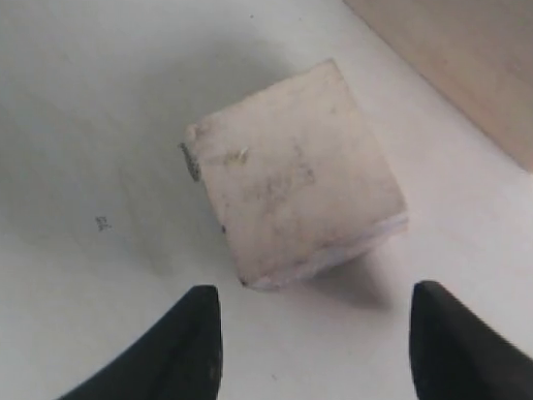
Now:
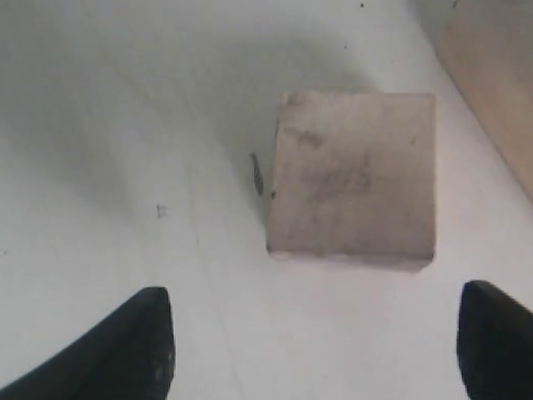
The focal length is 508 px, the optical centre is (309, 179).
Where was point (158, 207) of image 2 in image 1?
[98, 219]
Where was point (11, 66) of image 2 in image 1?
out of view
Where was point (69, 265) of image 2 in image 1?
[24, 300]
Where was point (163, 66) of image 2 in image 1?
[76, 81]
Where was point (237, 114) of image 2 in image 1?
[157, 109]
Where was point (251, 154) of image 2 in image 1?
[180, 144]
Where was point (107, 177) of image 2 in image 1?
[43, 204]
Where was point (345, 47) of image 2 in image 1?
[250, 15]
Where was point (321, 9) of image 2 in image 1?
out of view
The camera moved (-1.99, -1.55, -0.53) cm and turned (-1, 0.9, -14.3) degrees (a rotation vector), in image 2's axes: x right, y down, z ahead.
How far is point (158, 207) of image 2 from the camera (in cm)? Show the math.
Match in image 1: (98, 219)
Lens distortion: small
Without the rotation = (98, 219) rotated by (1, -0.9, 14.3) degrees = (86, 156)
Shift in x = 86 − 158 = -72 px
Pixels from centre = 86 − 309 = -223 px
Depth = (focal length × move right − pixels from centre × move ahead) / shift = (508 × (-1.99) − (-223) × (-0.53)) / (-72) = (-1010.92 − 118.19) / (-72) = -1129.11 / (-72) = 15.7 cm
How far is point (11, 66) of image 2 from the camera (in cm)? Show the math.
Match in image 1: out of view, so can't triangulate
Depth by eye ≈ 17.8 cm
